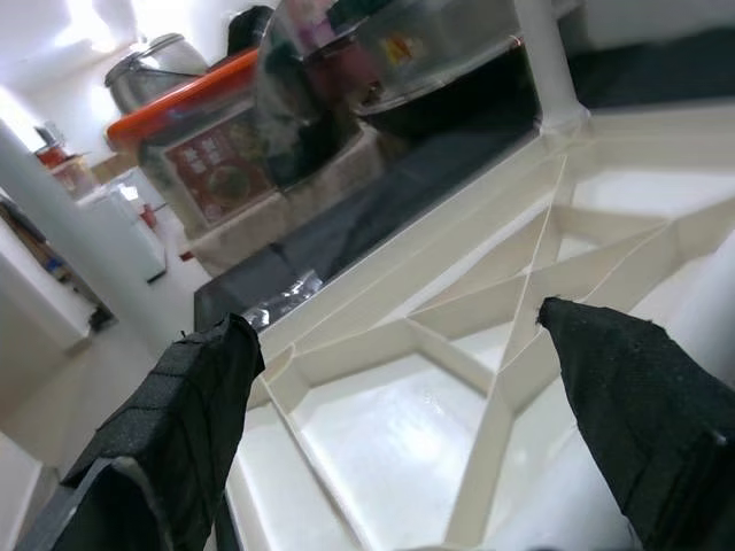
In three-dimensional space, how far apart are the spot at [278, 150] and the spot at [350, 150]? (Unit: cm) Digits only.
16.8

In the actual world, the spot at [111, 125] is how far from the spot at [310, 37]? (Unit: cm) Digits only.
47.3

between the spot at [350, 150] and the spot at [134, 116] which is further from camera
spot at [350, 150]

